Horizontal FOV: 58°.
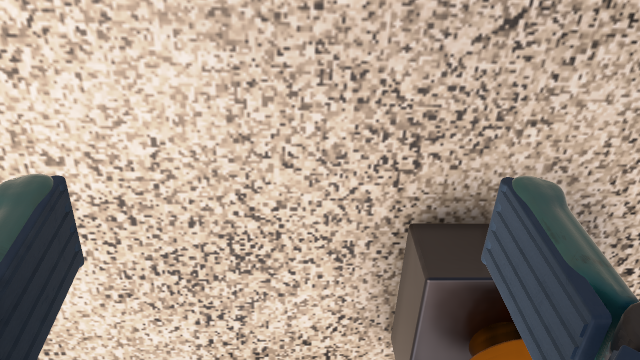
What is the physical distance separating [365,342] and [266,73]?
16.6 centimetres

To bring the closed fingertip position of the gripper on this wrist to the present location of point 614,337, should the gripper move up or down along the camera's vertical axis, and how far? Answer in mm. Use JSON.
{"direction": "down", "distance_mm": 18}

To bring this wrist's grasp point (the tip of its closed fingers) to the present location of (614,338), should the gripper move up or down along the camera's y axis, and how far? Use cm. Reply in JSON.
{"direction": "down", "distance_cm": 1.8}

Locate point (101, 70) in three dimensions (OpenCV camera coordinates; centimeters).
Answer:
(-8.5, -4.3, 22.6)

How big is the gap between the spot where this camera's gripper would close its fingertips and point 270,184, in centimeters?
12.5

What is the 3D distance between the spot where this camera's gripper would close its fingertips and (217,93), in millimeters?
113

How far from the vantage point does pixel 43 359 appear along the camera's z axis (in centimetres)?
31.3

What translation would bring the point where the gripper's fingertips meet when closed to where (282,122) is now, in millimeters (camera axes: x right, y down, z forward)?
(-8, -33, 107)

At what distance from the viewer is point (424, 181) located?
0.264m

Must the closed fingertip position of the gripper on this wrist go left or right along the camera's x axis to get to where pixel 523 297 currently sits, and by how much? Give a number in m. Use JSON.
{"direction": "right", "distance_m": 0.050}

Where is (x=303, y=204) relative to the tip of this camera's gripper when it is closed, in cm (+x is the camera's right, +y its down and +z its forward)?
(0.0, 0.3, 13.1)

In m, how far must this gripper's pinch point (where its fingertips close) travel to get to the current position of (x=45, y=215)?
0.052

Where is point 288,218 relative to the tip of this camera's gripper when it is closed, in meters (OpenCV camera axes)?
(-0.007, 0.009, 0.135)

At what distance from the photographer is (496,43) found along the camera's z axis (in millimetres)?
230

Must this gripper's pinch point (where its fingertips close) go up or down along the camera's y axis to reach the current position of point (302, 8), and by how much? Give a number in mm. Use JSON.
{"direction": "up", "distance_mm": 73}

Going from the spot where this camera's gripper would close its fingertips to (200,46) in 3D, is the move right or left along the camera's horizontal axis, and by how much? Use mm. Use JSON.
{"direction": "left", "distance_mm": 39}

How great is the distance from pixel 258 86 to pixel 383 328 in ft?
0.510

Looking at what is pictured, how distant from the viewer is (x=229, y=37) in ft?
0.729

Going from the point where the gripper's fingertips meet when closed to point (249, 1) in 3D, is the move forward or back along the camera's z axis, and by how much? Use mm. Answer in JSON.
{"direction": "forward", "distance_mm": 79}

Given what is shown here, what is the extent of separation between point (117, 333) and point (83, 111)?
13.0 centimetres
